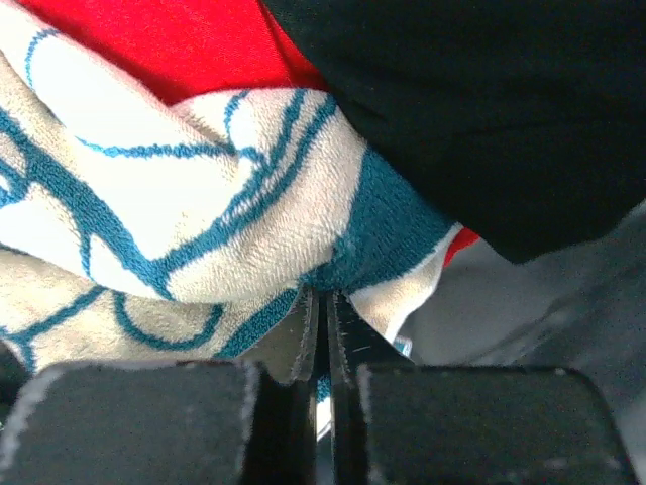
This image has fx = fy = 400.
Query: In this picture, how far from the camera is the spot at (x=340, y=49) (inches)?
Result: Looks like 4.7 inches.
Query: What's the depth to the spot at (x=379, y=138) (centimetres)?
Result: I'd estimate 12.9 centimetres.
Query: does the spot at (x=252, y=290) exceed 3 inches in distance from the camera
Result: Yes.
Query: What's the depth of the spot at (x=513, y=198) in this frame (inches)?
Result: Around 5.1 inches.
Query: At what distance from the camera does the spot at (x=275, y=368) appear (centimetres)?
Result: I'd say 7.3 centimetres.
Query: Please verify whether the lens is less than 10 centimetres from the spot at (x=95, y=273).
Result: No.
